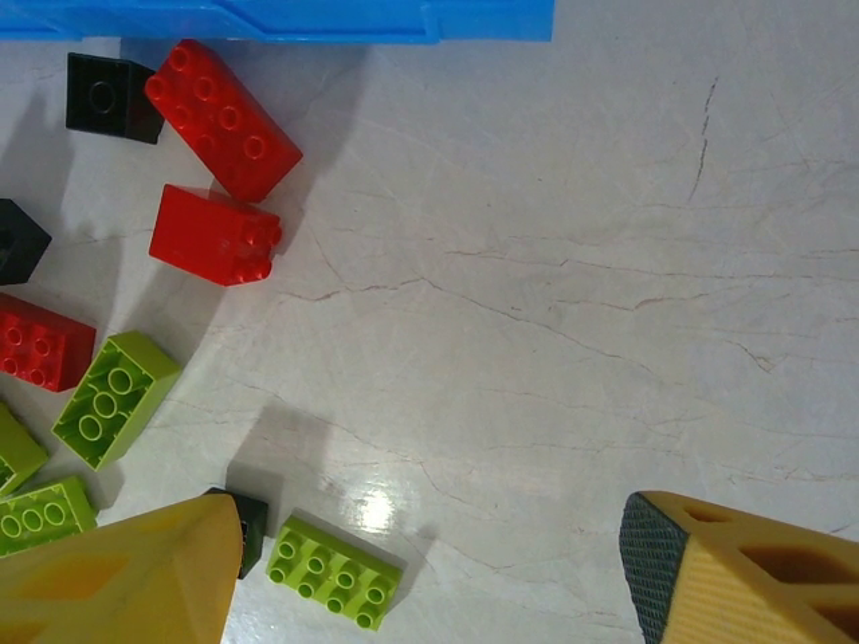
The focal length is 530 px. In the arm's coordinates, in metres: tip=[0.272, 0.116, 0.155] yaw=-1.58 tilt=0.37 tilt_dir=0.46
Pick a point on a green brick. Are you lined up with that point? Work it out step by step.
Green brick: pixel (132, 374)
Spot straight below the gripper: (486, 362)
Error right in the image ≈ -0.166 m
Error up in the image ≈ -0.007 m
Image right, in the arm's axes = (cos(yaw), sin(yaw)) = (cos(-1.58), sin(-1.58)) = (-0.009, -1.000)
Image up, in the arm's axes = (-sin(yaw), cos(yaw)) = (1.000, -0.009)
Move = error right × image right + error up × image up = -0.166 × (-0.009, -1.000) + (-0.007) × (1.000, -0.009) = (-0.006, 0.166) m
Goal = tip + move = (0.272, 0.116) + (-0.006, 0.166) = (0.266, 0.282) m
Length of the move = √((-0.006)² + 0.166²) = 0.166 m
Lined up (within 0.02 m)? 0.166 ≥ 0.02, so no
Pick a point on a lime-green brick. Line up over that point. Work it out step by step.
Lime-green brick: pixel (329, 570)
Spot straight below the gripper: (486, 362)
Error right in the image ≈ -0.077 m
Error up in the image ≈ -0.106 m
Image right, in the arm's axes = (cos(yaw), sin(yaw)) = (cos(-1.58), sin(-1.58)) = (-0.009, -1.000)
Image up, in the arm's axes = (-sin(yaw), cos(yaw)) = (1.000, -0.009)
Move = error right × image right + error up × image up = -0.077 × (-0.009, -1.000) + (-0.106) × (1.000, -0.009) = (-0.105, 0.078) m
Goal = tip + move = (0.272, 0.116) + (-0.105, 0.078) = (0.167, 0.194) m
Length of the move = √((-0.105)² + 0.078²) = 0.131 m
Lined up before the move (within 0.02 m)? 0.131 ≥ 0.02, so no
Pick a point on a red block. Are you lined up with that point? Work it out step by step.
Red block: pixel (195, 90)
Spot straight below the gripper: (486, 362)
Error right in the image ≈ -0.117 m
Error up in the image ≈ 0.116 m
Image right, in the arm's axes = (cos(yaw), sin(yaw)) = (cos(-1.58), sin(-1.58)) = (-0.009, -1.000)
Image up, in the arm's axes = (-sin(yaw), cos(yaw)) = (1.000, -0.009)
Move = error right × image right + error up × image up = -0.117 × (-0.009, -1.000) + 0.116 × (1.000, -0.009) = (0.117, 0.116) m
Goal = tip + move = (0.272, 0.116) + (0.117, 0.116) = (0.389, 0.232) m
Length of the move = √(0.117² + 0.116²) = 0.165 m
Lined up (within 0.02 m)? 0.165 ≥ 0.02, so no
